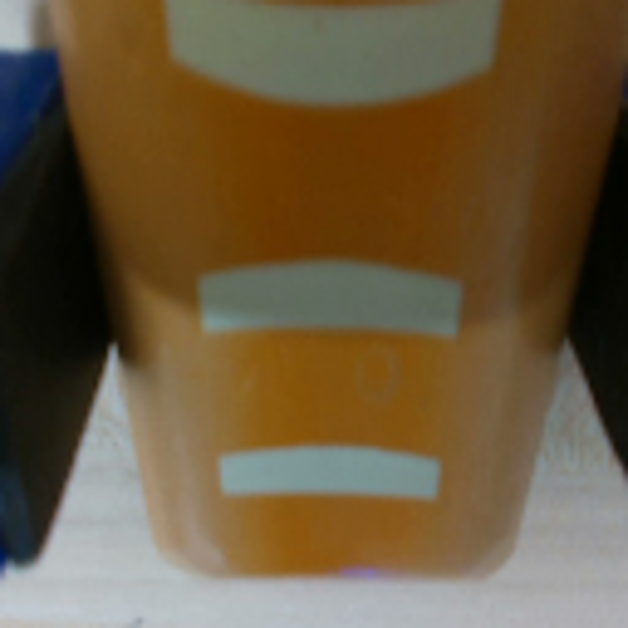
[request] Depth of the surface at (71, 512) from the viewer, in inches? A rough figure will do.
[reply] 4 inches
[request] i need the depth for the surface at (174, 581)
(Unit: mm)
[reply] 112 millimeters
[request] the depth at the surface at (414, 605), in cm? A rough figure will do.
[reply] 11 centimeters
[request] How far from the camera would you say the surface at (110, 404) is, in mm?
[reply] 92 millimeters
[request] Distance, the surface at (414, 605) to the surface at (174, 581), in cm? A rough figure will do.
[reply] 4 centimeters
